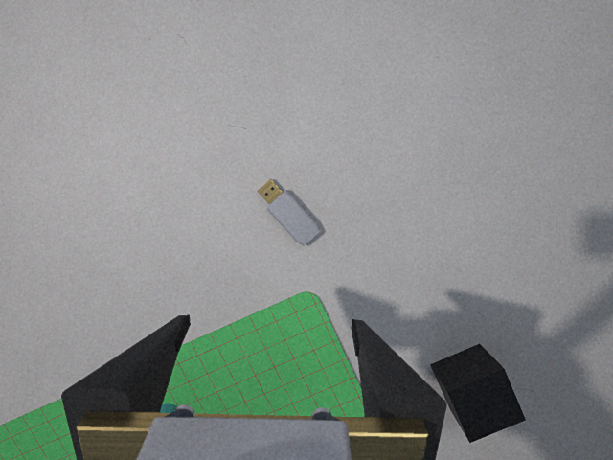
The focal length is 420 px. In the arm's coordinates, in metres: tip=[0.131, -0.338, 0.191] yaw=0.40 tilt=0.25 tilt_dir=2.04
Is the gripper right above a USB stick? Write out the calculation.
USB stick: at (289, 213)
Where the gripper would land: (286, 257)
Offset right in the image ~ 0.001 m
Offset up in the image ~ 0.031 m
Image right, in the arm's axes = (cos(yaw), sin(yaw)) = (cos(0.40), sin(0.40)) = (0.921, 0.389)
Image up, in the arm's axes = (-sin(yaw), cos(yaw)) = (-0.389, 0.921)
Move = offset right * image right + offset up * image up = 0.001 * (0.921, 0.389) + 0.031 * (-0.389, 0.921) = (-0.011, 0.029) m
Goal = tip + move = (0.131, -0.338) + (-0.011, 0.029) = (0.120, -0.309) m
Distance to move = sqrt((-0.011)**2 + 0.029**2) = 0.031 m
Lined up (within 0.02 m)? 0.031 >= 0.02, so no
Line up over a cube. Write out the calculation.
Cube: at (478, 392)
Where the gripper would land: (286, 257)
Offset right in the image ~ 0.122 m
Offset up in the image ~ -0.073 m
Image right, in the arm's axes = (cos(yaw), sin(yaw)) = (cos(0.40), sin(0.40)) = (0.921, 0.389)
Image up, in the arm's axes = (-sin(yaw), cos(yaw)) = (-0.389, 0.921)
Move = offset right * image right + offset up * image up = 0.122 * (0.921, 0.389) + (-0.073) * (-0.389, 0.921) = (0.141, -0.020) m
Goal = tip + move = (0.131, -0.338) + (0.141, -0.020) = (0.272, -0.358) m
Distance to move = sqrt(0.141**2 + (-0.020)**2) = 0.142 m
Lined up to begin with (within 0.02 m)? 0.142 >= 0.02, so no
